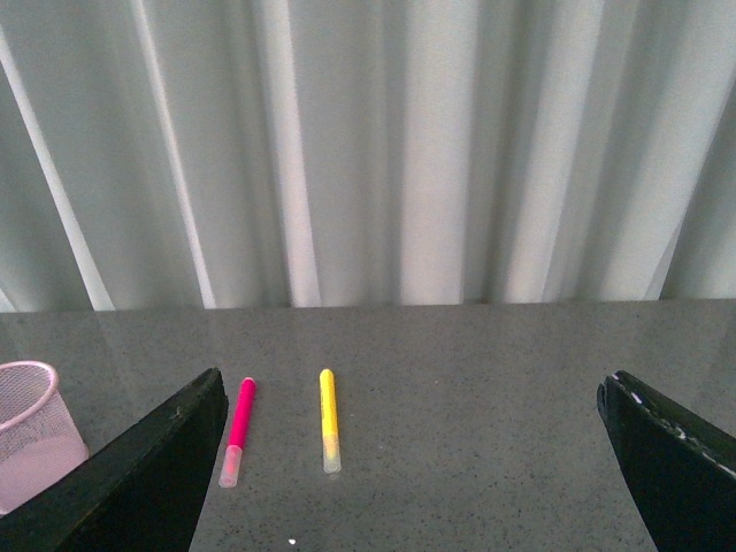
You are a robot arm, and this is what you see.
Which horizontal and vertical shift centers the end effector on the pink pen near column 231, row 466, in centimetres? No need to be exact.
left by 13, down by 29
How far does the hand have to reach forward to get level with the pink pen near column 231, row 466, in centimetres? No need to be exact. Just the number.
20
